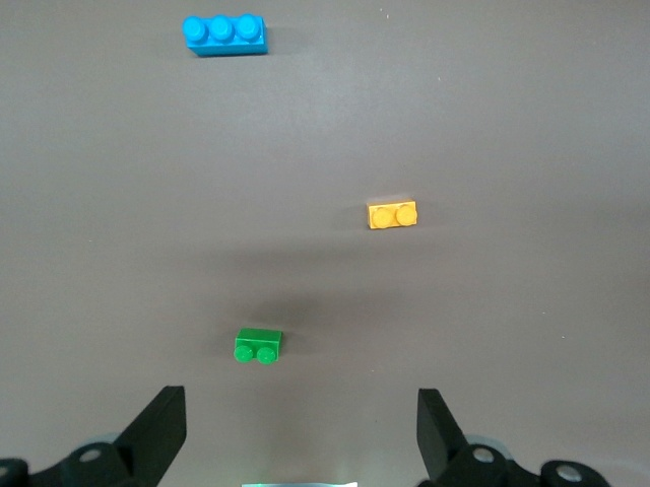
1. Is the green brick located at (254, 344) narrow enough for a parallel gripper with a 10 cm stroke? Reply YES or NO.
YES
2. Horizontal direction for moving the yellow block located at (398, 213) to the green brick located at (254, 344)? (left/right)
Left
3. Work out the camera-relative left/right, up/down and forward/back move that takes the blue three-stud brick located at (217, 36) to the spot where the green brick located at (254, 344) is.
Right 2.5 cm, down 39.3 cm, forward 10.1 cm
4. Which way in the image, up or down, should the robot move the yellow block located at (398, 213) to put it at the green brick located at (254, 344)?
Down
